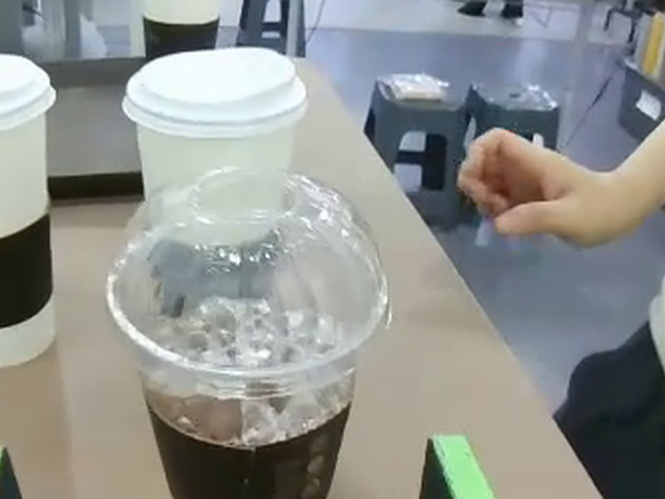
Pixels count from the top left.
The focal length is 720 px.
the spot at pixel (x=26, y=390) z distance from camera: 37.6 cm
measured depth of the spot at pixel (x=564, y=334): 194.0 cm
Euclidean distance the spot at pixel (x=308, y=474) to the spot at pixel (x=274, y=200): 9.9 cm
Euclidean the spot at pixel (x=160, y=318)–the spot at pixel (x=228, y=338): 2.2 cm
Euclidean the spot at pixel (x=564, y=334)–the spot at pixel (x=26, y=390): 177.3 cm
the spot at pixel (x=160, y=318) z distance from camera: 20.9 cm
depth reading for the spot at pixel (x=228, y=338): 20.4 cm
